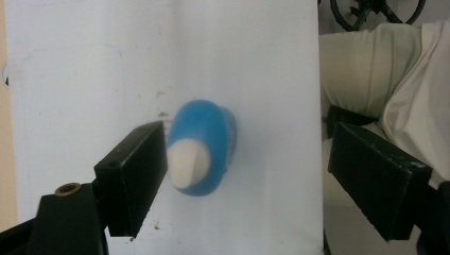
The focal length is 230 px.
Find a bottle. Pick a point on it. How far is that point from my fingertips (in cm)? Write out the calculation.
Where the fingertips would meet: at (244, 142), depth ≈ 11.4 cm
Bottle: at (202, 146), depth ≈ 16.9 cm
Ahead = object depth - fingertip depth = 16.9 - 11.4 = 5.5 cm
Right of the fingertips ≈ -2.6 cm
Down from the fingertips ≈ 0.6 cm
Straight-line distance = sqrt(ahead^2 + right^2 + down^2) = sqrt(5.5^2 + (-2.6)^2 + 0.6^2) = 6.1 cm
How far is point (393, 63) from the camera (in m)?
0.43
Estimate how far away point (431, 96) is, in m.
0.41
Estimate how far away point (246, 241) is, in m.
0.35
